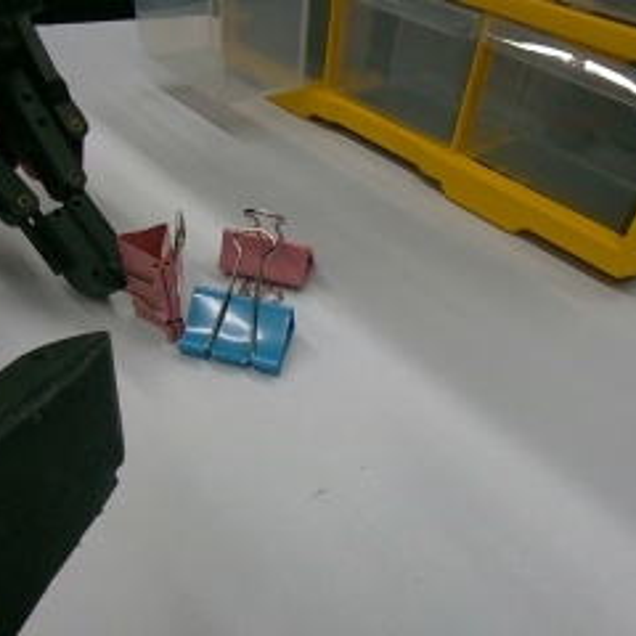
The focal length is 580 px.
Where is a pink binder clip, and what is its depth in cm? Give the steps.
Location: (149, 247)
Endpoints: (128, 276), (181, 276)
Apparent size = 181 - 128 = 53 px
Real size ≈ 2.2 cm
Distance from the camera = focal length · real size / apparent size = 580 · 2.2 / 53 = 24.1 cm
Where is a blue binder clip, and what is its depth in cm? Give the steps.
Location: (239, 332)
Endpoints: (206, 286), (292, 313)
Apparent size = √((292 - 206)² + (313 - 286)²) = 90 px
Real size ≈ 3.8 cm
Distance from the camera = focal length · real size / apparent size = 580 · 3.8 / 90 = 24.5 cm
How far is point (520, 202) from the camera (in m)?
0.329
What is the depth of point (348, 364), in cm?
24.0
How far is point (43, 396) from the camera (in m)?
0.068
